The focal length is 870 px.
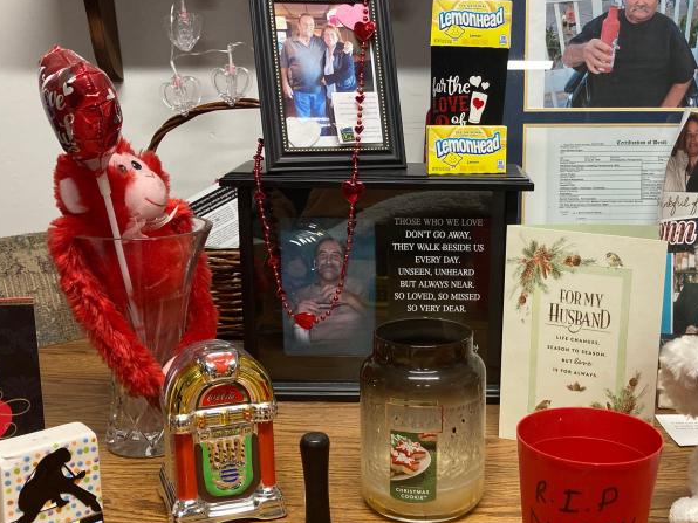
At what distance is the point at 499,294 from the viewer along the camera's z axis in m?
1.13

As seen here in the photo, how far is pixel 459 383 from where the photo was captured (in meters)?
0.82

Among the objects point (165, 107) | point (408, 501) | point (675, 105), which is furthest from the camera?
point (165, 107)

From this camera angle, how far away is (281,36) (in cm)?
116

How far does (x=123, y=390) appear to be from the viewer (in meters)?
1.03

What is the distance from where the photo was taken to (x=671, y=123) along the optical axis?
4.18 ft

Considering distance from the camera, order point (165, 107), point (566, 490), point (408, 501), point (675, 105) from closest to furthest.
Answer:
point (566, 490), point (408, 501), point (675, 105), point (165, 107)

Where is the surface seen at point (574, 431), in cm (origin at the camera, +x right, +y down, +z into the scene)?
(20, 15, 74)

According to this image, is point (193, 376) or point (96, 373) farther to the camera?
point (96, 373)

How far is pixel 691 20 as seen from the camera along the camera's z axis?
128 centimetres

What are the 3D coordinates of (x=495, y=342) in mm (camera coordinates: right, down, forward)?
(195, 107, 1142)

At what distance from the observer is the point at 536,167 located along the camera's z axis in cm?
131

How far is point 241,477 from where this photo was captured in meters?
0.85

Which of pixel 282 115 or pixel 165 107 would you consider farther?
pixel 165 107

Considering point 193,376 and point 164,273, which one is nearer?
point 193,376

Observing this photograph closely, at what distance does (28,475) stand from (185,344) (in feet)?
1.10

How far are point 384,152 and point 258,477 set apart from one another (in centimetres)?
48

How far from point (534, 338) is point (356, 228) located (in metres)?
0.28

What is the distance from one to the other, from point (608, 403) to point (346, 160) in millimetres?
454

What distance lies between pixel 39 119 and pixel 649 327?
119 cm

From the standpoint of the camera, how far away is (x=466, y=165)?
1125mm

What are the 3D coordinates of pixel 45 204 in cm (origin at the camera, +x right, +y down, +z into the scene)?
(-57, -10, 170)

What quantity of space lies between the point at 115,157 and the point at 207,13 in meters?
0.66
